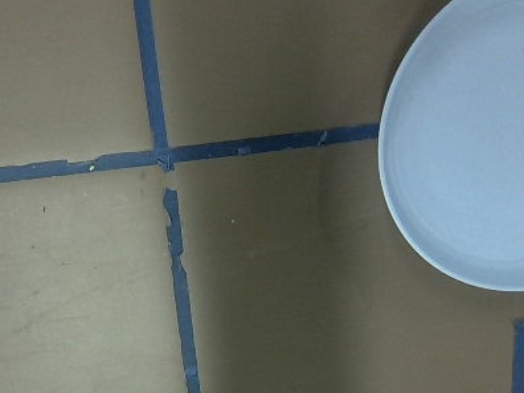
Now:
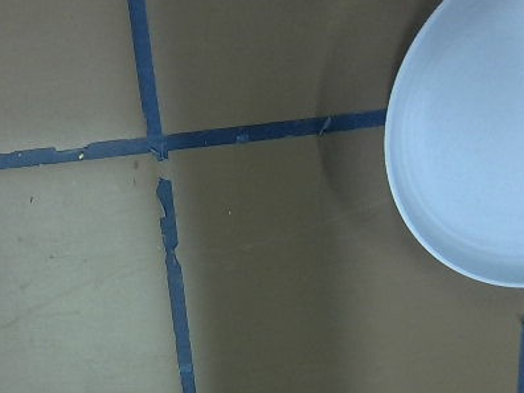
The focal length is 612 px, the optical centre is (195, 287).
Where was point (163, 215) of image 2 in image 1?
[169, 223]
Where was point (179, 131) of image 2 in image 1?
[184, 144]
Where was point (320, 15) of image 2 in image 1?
[317, 34]
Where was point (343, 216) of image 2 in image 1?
[340, 224]
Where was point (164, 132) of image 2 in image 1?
[170, 145]
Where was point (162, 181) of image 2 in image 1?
[168, 192]
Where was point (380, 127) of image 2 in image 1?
[374, 139]
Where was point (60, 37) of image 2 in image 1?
[72, 56]
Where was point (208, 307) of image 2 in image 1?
[212, 312]
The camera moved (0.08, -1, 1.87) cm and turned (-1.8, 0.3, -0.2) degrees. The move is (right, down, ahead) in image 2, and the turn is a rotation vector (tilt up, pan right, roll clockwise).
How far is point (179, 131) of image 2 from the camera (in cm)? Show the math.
Match in image 1: (184, 144)
Lens distortion: small
Without the rotation = (184, 144) rotated by (1.8, -0.3, 0.2) degrees = (181, 124)
Parallax in y = 124 - 131 = -7 px, too small to triangulate
Depth by eye ≈ 38.0 cm
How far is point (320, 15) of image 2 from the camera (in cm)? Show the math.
Match in image 1: (317, 34)
Lens distortion: small
Without the rotation = (317, 34) rotated by (1.8, -0.3, 0.2) degrees = (316, 12)
Parallax in x = 316 - 320 = -4 px, too small to triangulate
Depth by eye ≈ 35.9 cm
